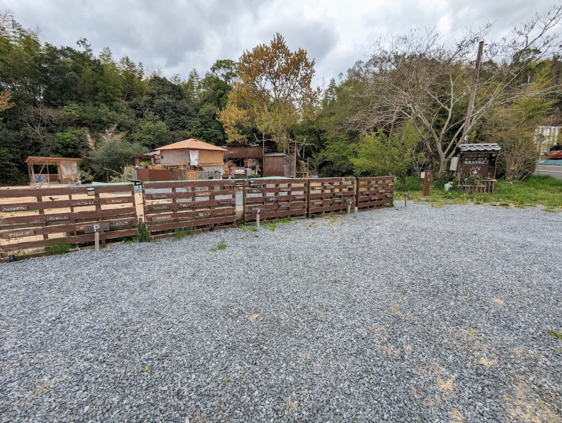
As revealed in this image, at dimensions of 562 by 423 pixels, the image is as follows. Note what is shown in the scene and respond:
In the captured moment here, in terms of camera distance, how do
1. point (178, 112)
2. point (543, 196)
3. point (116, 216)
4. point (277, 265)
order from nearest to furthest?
point (277, 265), point (116, 216), point (543, 196), point (178, 112)

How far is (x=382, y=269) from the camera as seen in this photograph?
334 cm

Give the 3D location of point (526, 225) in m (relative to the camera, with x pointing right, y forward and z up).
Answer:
(5.76, 5.50, -0.33)

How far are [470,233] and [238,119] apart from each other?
60.3ft

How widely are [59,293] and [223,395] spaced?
2441 mm

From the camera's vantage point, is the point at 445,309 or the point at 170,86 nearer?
the point at 445,309

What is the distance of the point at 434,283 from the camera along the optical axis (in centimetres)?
294

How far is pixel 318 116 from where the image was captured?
1970 cm

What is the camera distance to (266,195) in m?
5.62

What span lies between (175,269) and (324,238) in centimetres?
275

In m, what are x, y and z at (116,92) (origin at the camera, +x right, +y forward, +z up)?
(-17.47, 24.83, 12.56)

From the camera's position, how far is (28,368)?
167cm

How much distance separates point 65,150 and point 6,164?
348 centimetres

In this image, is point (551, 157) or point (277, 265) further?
point (551, 157)

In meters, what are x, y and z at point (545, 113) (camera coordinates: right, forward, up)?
(14.96, 13.23, 5.52)

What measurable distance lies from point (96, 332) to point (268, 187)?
414cm

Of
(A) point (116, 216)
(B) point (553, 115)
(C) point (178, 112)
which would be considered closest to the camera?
(A) point (116, 216)

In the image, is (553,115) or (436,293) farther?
(553,115)

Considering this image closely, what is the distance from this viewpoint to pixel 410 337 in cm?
200

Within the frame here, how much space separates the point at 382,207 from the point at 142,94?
30840 millimetres

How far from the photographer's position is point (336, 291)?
2750 millimetres

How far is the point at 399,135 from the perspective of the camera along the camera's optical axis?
37.0 feet

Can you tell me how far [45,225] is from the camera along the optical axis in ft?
12.1
